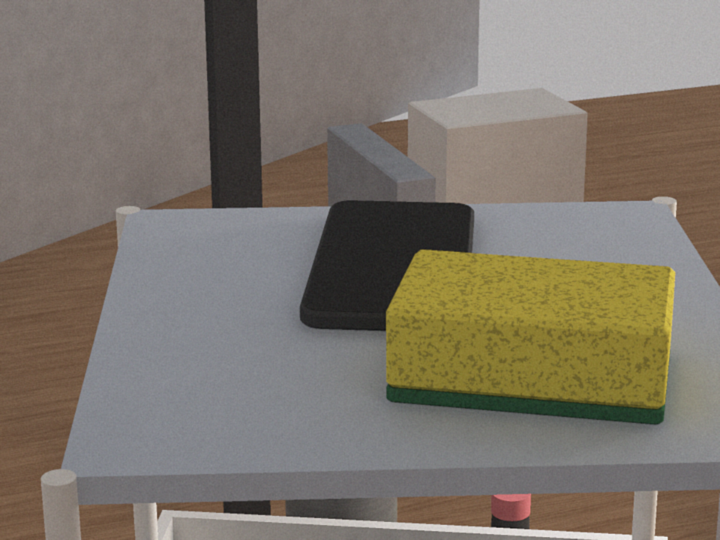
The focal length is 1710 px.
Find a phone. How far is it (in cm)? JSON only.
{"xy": [375, 257], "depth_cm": 77.4}
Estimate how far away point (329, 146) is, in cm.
370.1
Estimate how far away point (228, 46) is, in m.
2.835
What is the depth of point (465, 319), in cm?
63.3
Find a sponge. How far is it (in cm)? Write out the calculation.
Position in the image: (532, 336)
Edges: (386, 326), (669, 346)
Apparent span = √((669 − 386)² + (346 − 326)²) = 284 px
Actual span ≈ 10.5 cm
Depth = focal length × actual span / apparent span = 1710 × 10.5 / 284 = 63.2 cm
